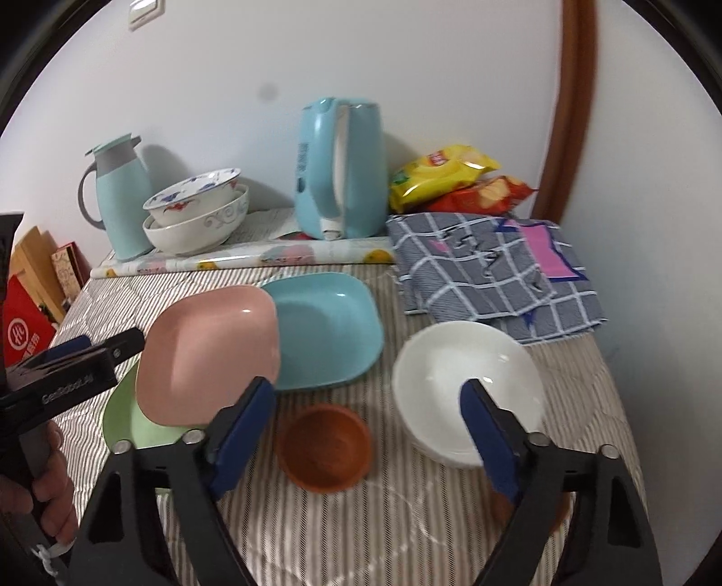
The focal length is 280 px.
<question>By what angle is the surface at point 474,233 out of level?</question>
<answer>Roughly 41°.</answer>
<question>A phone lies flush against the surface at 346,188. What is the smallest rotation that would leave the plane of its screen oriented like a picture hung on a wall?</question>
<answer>Roughly 12°.</answer>
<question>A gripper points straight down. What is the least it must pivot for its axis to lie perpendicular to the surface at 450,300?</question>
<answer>Roughly 32°.</answer>
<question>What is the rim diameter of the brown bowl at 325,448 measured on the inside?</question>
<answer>Roughly 63 mm.</answer>
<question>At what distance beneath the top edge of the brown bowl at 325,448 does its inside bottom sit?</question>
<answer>Roughly 24 mm.</answer>
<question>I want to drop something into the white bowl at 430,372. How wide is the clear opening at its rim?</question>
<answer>Roughly 111 mm.</answer>
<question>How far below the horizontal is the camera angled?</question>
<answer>Roughly 44°.</answer>
